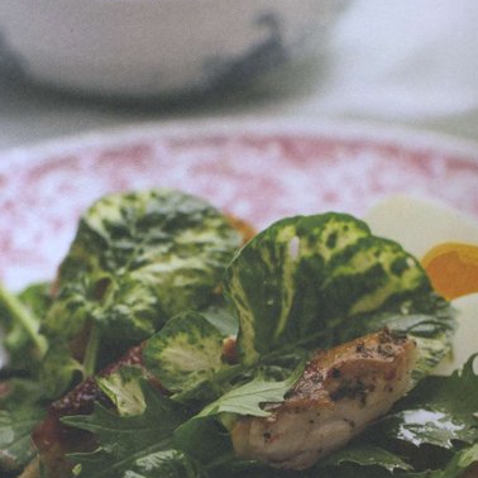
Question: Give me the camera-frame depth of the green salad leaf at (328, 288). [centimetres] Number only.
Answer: 47.6

